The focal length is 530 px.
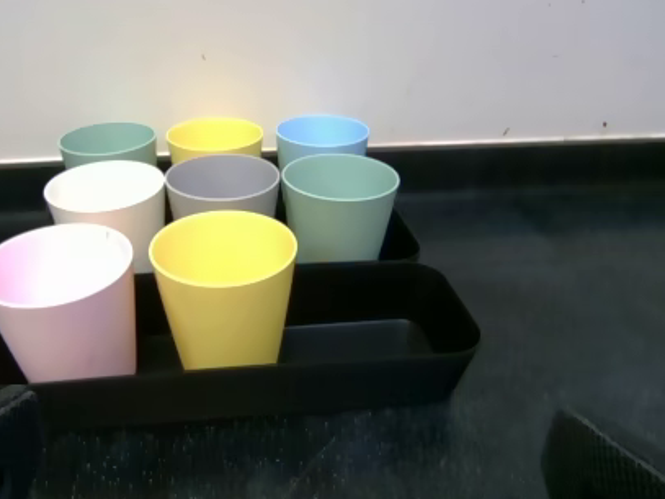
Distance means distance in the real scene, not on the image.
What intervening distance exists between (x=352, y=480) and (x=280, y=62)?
33.2 cm

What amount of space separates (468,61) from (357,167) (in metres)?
0.183

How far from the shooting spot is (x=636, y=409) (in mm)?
314

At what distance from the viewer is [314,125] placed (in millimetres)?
457

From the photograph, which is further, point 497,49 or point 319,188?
point 497,49

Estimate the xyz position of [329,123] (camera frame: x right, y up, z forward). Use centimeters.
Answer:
(-0.4, 10.6, 45.6)

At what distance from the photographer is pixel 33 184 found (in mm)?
434

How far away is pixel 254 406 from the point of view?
27.6 centimetres

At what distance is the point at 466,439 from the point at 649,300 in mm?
210

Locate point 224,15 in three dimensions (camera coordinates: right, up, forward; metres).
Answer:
(-0.086, 0.185, 0.418)

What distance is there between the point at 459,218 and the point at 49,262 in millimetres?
357

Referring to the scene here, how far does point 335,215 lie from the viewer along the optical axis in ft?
1.064

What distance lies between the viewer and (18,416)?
85mm

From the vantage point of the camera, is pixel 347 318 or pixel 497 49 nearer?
pixel 347 318

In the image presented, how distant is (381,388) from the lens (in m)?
0.288

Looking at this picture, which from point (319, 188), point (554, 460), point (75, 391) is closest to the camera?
point (554, 460)

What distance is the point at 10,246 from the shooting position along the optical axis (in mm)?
252

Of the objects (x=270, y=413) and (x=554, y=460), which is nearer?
(x=554, y=460)

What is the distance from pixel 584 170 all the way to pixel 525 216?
9.6 cm

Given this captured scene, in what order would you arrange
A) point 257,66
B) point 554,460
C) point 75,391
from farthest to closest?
point 257,66, point 75,391, point 554,460

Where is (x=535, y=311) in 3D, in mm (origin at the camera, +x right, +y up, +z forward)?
(139, -44, 386)

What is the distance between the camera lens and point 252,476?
0.825 feet

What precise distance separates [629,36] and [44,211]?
0.549m
